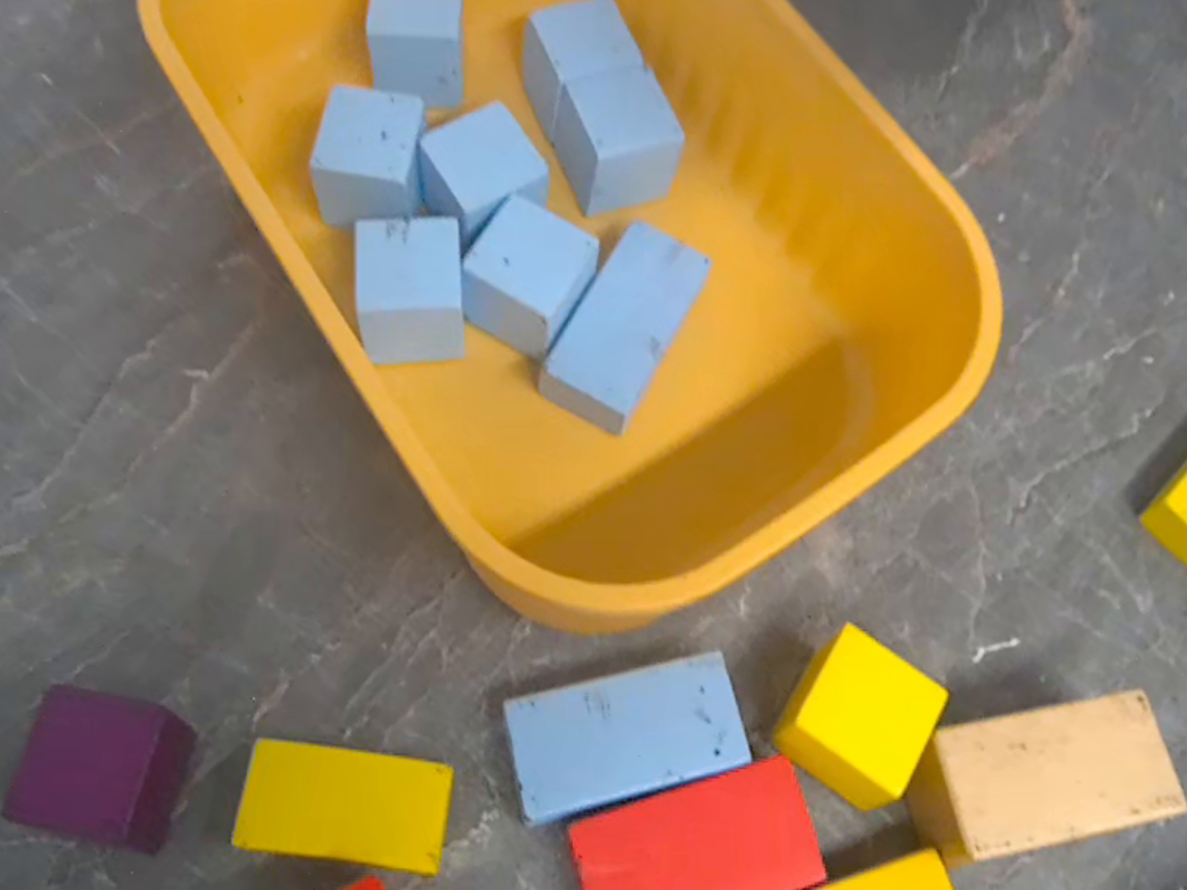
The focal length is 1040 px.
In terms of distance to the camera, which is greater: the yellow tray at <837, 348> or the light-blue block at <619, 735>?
The yellow tray.

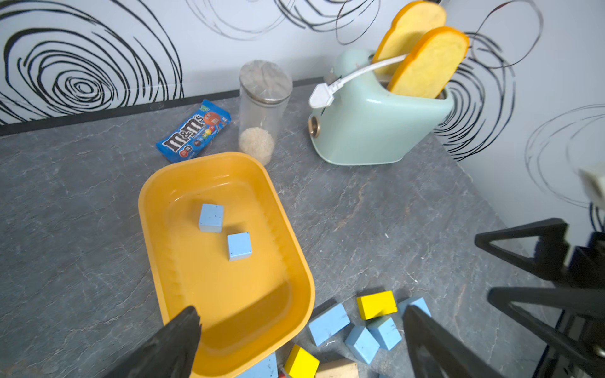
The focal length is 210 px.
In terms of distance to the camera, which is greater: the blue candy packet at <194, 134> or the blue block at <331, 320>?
The blue candy packet.

